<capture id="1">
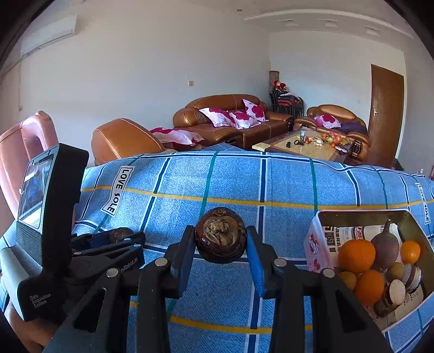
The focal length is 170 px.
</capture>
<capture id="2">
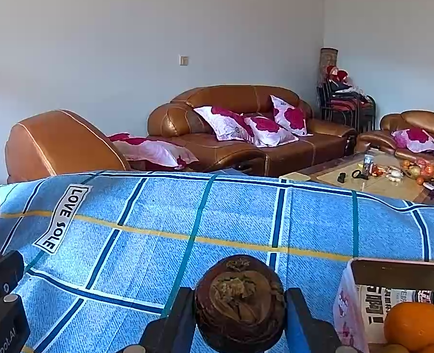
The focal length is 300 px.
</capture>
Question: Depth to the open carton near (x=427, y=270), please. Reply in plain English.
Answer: The camera depth at the open carton near (x=427, y=270) is 0.20 m.

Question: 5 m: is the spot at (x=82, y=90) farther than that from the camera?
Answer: No

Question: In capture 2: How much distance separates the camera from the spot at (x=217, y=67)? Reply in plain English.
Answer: The range from the camera to the spot at (x=217, y=67) is 2.87 m.

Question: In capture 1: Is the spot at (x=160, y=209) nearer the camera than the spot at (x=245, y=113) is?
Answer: Yes

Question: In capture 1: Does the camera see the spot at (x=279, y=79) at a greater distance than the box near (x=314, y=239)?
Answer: Yes

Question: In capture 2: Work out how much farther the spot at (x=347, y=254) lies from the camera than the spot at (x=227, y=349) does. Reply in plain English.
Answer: The front-to-back separation from the spot at (x=227, y=349) back to the spot at (x=347, y=254) is 0.15 m.

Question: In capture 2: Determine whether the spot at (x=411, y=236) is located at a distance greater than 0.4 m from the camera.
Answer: No

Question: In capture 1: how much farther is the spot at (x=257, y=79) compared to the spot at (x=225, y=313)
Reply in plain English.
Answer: The camera's distance to the spot at (x=257, y=79) is greater than its distance to the spot at (x=225, y=313) by 3.05 m.

